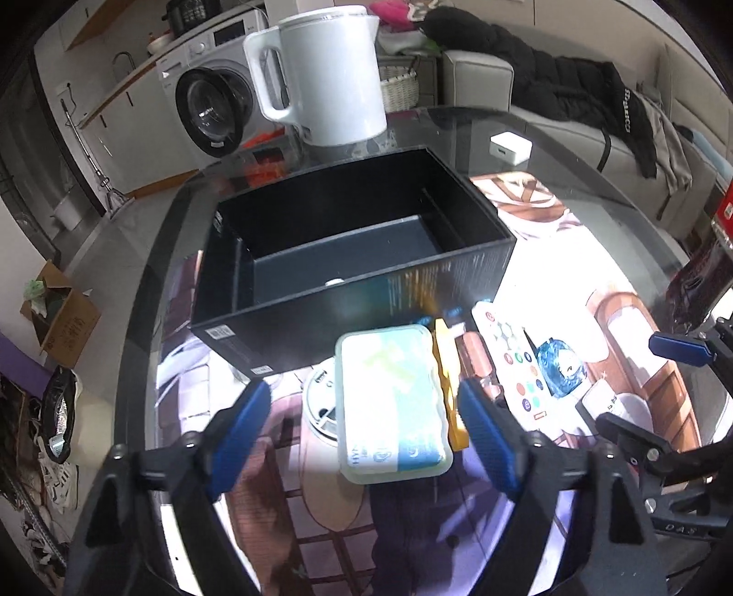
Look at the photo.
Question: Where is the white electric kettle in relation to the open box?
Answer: The kettle is on the table just behind the open black box.

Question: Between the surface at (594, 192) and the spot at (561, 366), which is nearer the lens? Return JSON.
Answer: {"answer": "spot at (561, 366)"}

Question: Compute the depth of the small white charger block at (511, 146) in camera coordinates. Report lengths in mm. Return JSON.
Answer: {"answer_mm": 294}

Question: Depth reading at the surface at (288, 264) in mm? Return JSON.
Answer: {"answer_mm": 231}

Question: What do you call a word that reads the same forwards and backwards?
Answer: It is called a palindrome.

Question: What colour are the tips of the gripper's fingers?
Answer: Blue

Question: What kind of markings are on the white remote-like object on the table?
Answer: Small coloured round dots

